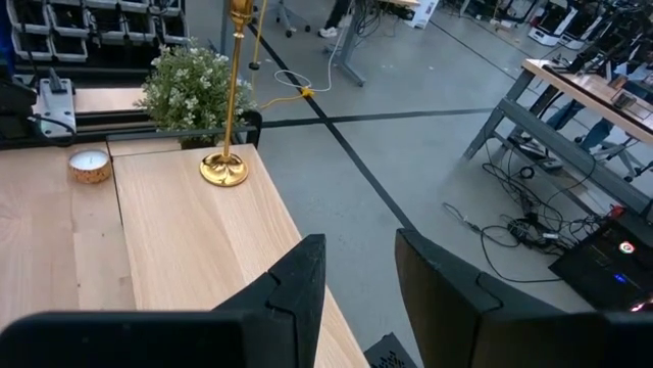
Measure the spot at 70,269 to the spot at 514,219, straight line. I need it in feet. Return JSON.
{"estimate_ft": 8.2}
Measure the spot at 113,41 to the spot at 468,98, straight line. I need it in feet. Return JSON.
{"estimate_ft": 11.0}
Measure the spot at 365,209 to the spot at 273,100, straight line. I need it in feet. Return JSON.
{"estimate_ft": 3.8}
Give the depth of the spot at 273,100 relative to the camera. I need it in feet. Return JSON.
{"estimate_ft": 8.2}
